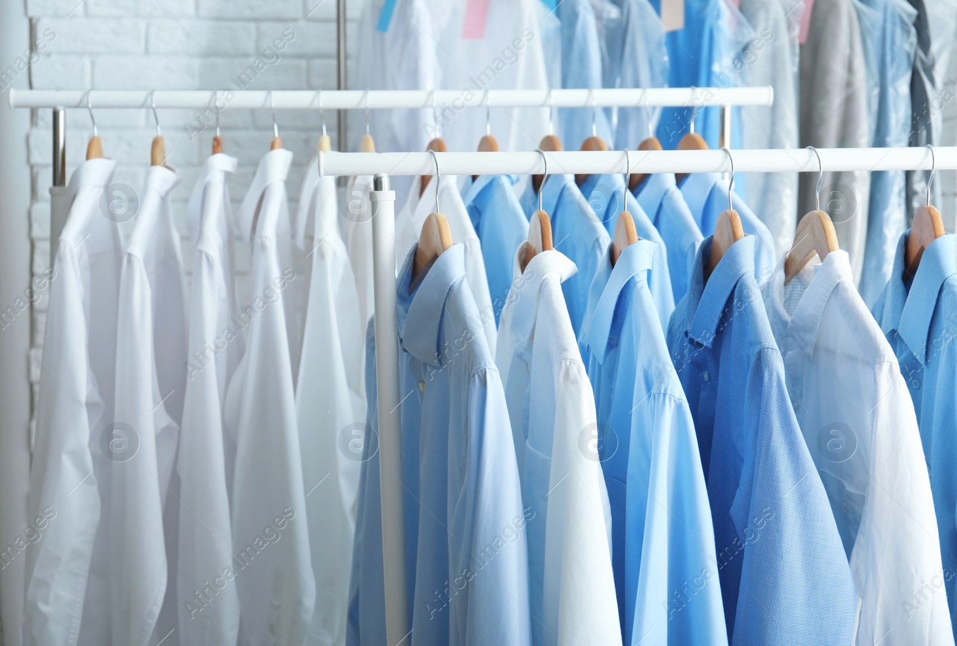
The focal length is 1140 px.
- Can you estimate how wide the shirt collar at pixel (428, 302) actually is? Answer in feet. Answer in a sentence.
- The shirt collar at pixel (428, 302) measures 0.5 ft across.
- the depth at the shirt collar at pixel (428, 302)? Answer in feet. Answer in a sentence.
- Measured from the camera, the shirt collar at pixel (428, 302) is 4.4 ft away.
